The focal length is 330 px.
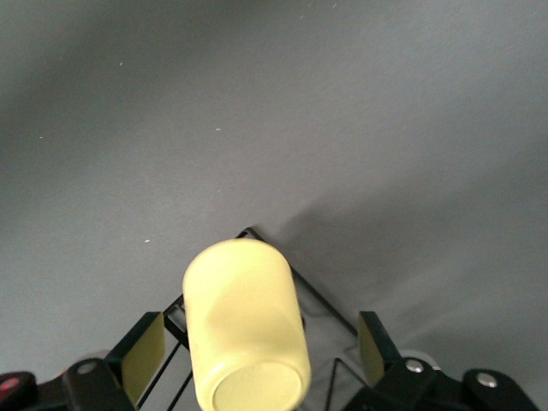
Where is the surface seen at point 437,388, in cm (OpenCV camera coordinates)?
(4.8, 5.4, 9.8)

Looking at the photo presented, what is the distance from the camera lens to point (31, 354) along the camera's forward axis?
36.7 cm

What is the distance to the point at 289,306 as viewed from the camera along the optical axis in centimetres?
17.8

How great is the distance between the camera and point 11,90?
328 mm

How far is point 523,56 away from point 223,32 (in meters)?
0.24

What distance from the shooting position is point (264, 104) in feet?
0.96

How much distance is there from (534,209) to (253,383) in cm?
26.4

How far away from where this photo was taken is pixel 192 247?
32.1 centimetres

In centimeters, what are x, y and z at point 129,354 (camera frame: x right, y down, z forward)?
(-5.2, 5.3, 11.7)

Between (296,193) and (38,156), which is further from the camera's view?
(38,156)

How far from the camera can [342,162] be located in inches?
11.37

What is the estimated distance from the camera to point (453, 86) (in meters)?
0.27

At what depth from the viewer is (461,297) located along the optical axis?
0.947ft

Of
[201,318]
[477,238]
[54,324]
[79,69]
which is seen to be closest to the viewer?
[201,318]

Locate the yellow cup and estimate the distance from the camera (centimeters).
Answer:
(244, 329), 15.8 centimeters

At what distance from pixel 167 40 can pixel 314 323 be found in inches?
11.54

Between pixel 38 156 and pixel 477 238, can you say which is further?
pixel 38 156
